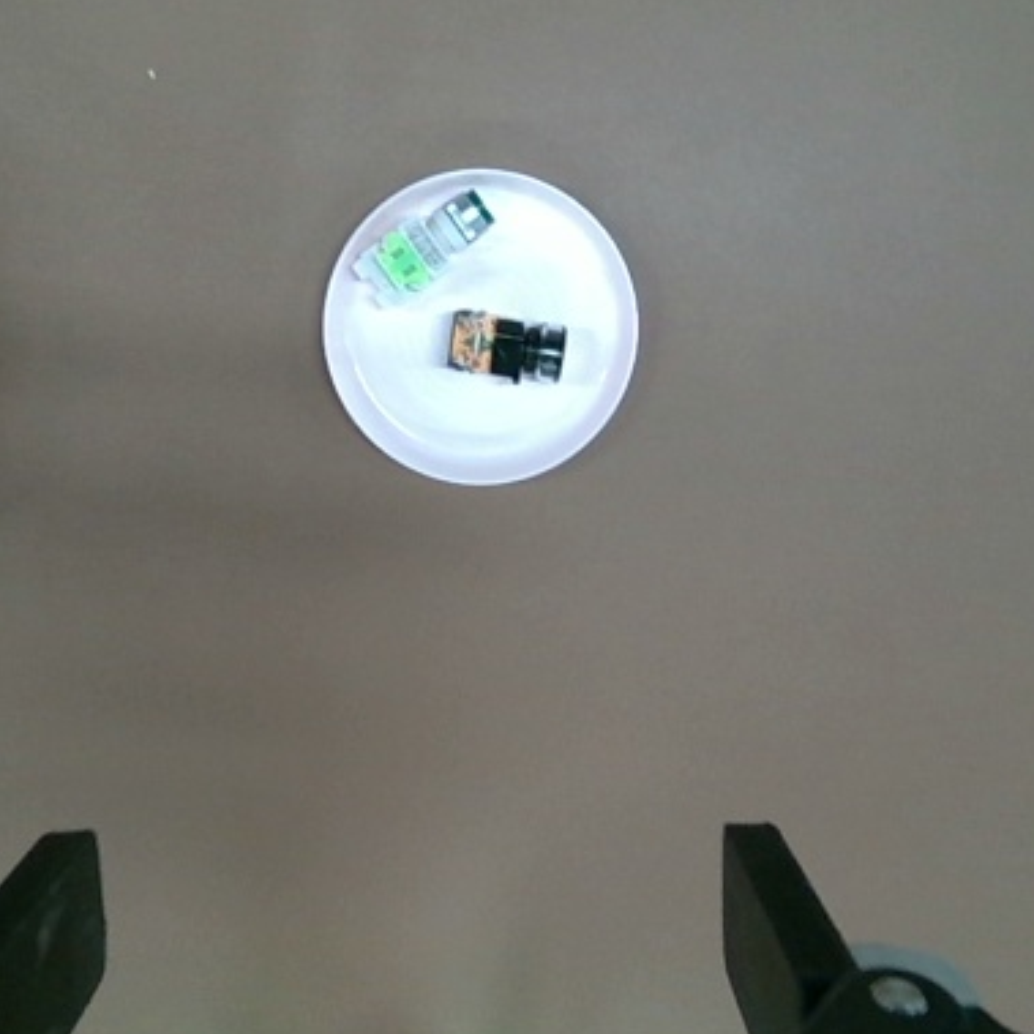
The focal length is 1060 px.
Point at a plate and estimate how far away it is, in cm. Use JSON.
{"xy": [544, 266], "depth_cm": 62.6}
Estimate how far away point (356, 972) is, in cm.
72.3
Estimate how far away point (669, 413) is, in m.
0.647
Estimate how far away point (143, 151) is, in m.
0.614
